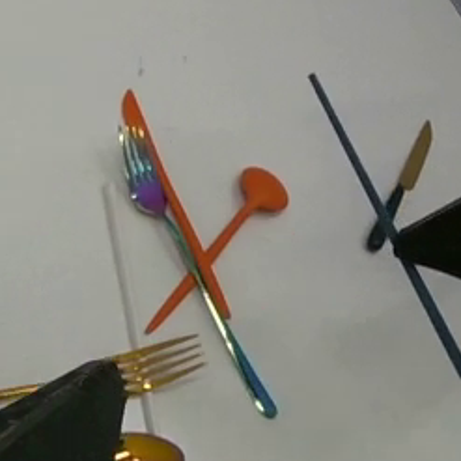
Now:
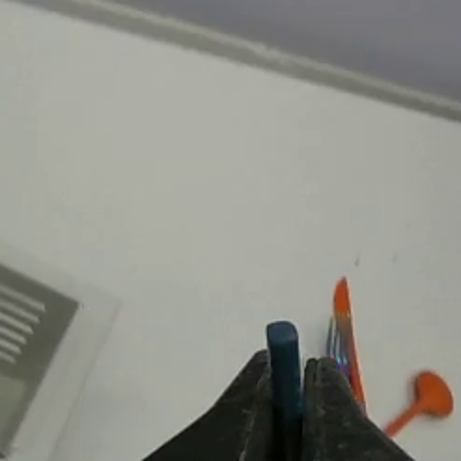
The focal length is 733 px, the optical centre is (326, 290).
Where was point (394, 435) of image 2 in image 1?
[230, 241]
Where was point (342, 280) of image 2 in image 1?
[128, 94]
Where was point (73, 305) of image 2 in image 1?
out of view
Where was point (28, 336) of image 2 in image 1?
out of view
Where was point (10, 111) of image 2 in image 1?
out of view
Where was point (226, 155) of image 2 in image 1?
out of view
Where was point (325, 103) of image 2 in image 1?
out of view
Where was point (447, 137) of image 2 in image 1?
out of view
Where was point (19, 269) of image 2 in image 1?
out of view
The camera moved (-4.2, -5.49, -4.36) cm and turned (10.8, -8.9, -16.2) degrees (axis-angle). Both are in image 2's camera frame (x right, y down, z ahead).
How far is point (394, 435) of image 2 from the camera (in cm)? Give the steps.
Match in image 1: (230, 241)
Lens distortion: small
Without the rotation = (230, 241) rotated by (-10.8, 8.9, 16.2) degrees = (341, 369)
Shift in y = 369 - 435 = -66 px
Pixels from centre = 369 - 290 = 79 px
Depth = (focal length * move down - pixels from centre * move ahead) / shift = (733 * (-5.49) - 79 * (-4.36)) / (-66) = (-4024.17 - (-344.44)) / (-66) = -3679.73 / (-66) = 55.8 cm
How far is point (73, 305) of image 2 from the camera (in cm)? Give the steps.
Match in image 1: out of view, so can't triangulate
Depth by eye ≈ 32.1 cm
